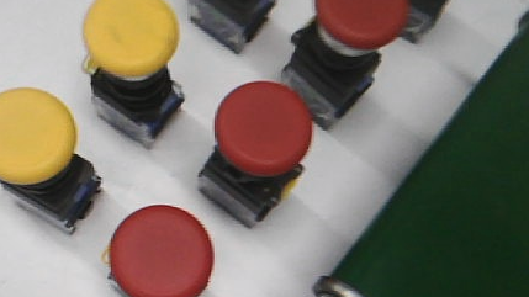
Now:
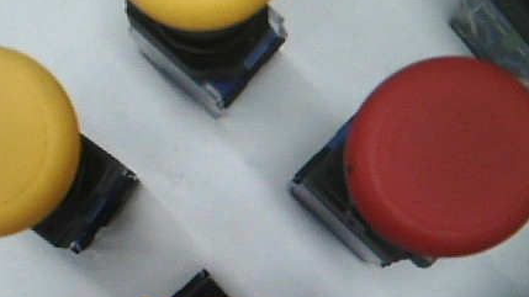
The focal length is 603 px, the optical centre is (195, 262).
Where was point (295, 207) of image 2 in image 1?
[203, 200]
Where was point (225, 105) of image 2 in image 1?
[152, 136]
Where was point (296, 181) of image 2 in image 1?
[199, 175]
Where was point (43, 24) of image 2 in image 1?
hidden
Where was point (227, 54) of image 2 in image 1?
[151, 102]
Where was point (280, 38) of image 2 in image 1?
[181, 98]
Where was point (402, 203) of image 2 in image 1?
[243, 148]
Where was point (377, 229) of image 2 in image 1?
[234, 165]
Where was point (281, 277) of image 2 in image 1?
hidden
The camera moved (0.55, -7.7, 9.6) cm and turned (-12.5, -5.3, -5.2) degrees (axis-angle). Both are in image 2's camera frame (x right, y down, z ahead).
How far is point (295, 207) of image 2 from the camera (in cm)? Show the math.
Same point in image 1: (203, 200)
Lens distortion: small
Corrected for the turn = (203, 200) rotated by (12.5, 5.3, 5.2) degrees = (273, 65)
Shift in y = 65 - 207 = -142 px
Pixels from centre = 65 - 262 = -197 px
Depth = (focal length · move down - pixels from centre · move ahead) / shift = (603 · (-7.7) - (-197) · 9.6) / (-142) = (-4643.1 - (-1891.2)) / (-142) = -2751.9 / (-142) = 19.4 cm
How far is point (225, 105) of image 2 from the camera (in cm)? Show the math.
Same point in image 1: (152, 136)
Lens distortion: small
Corrected for the turn = (152, 136) rotated by (12.5, 5.3, 5.2) degrees = (226, -11)
Shift in y = -11 - 105 = -116 px
Pixels from centre = -11 - 262 = -273 px
Depth = (focal length · move down - pixels from centre · move ahead) / shift = (603 · (-7.7) - (-273) · 9.6) / (-116) = (-4643.1 - (-2620.8)) / (-116) = -2022.3 / (-116) = 17.4 cm
